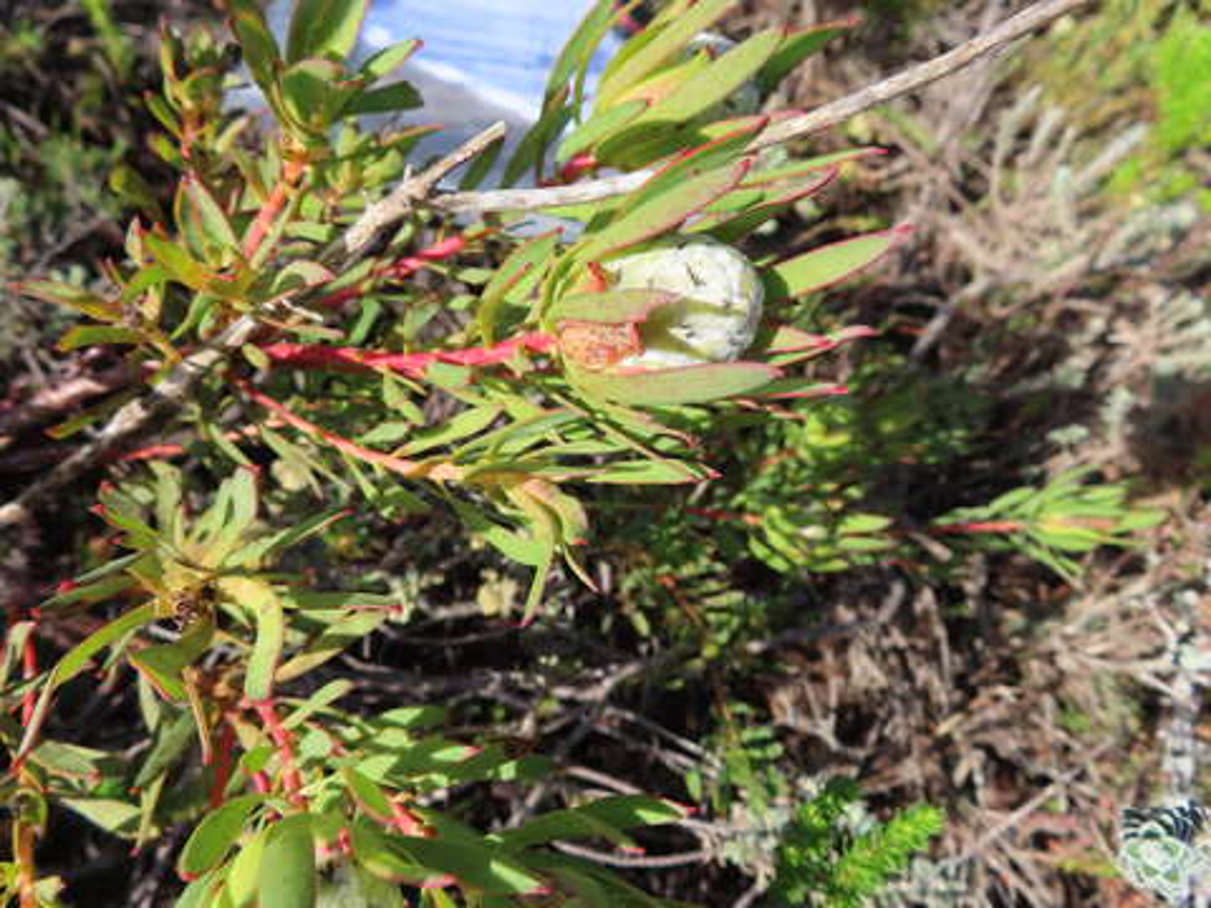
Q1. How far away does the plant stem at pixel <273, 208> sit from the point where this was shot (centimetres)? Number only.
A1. 28

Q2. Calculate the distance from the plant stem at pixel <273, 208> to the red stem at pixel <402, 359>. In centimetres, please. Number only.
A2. 5

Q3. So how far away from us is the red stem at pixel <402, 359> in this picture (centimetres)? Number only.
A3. 28

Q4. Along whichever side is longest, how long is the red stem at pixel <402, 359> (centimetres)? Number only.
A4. 8

